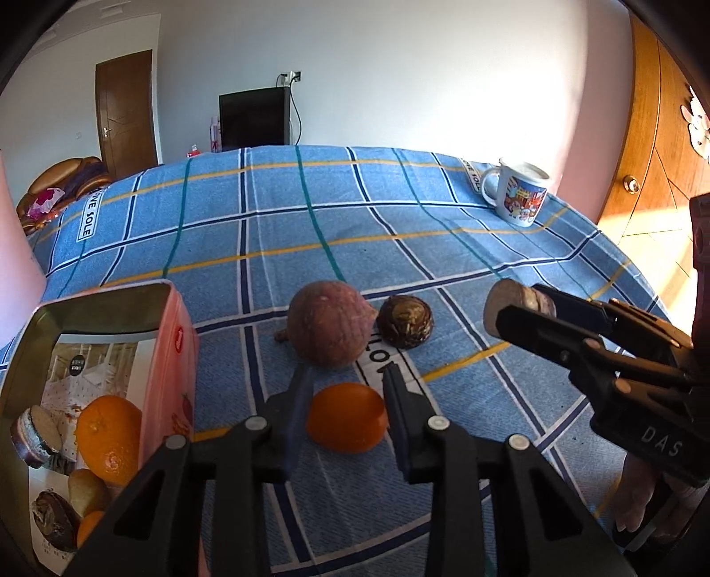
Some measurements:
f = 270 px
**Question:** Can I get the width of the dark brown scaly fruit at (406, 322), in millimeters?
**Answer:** 37 mm

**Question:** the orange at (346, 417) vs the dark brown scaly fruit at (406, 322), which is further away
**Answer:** the dark brown scaly fruit

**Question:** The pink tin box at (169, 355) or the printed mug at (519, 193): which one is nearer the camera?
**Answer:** the pink tin box

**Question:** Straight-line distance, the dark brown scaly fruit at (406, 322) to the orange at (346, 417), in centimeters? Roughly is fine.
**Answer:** 8 cm

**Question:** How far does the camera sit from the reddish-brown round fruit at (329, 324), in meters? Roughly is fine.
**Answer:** 0.13 m

